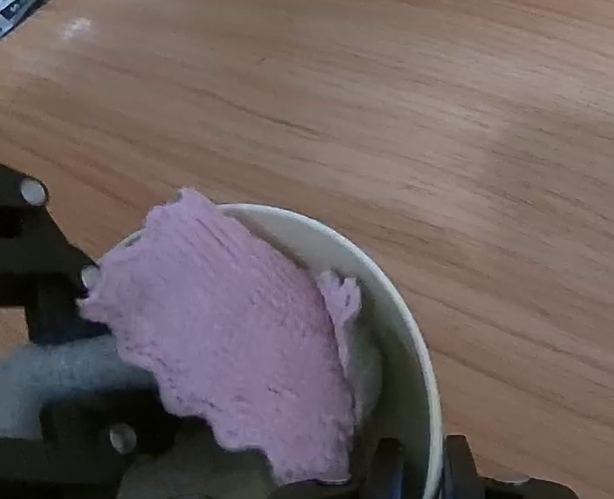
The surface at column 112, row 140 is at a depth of 29.1 cm.
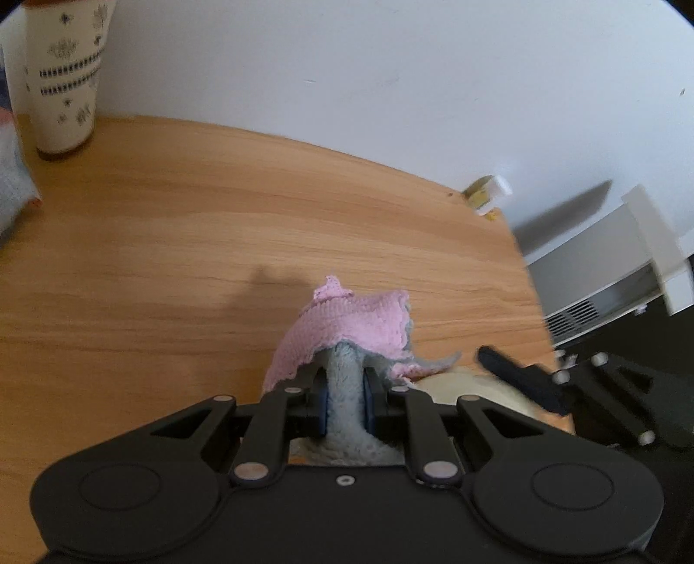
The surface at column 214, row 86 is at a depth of 25.6 cm.
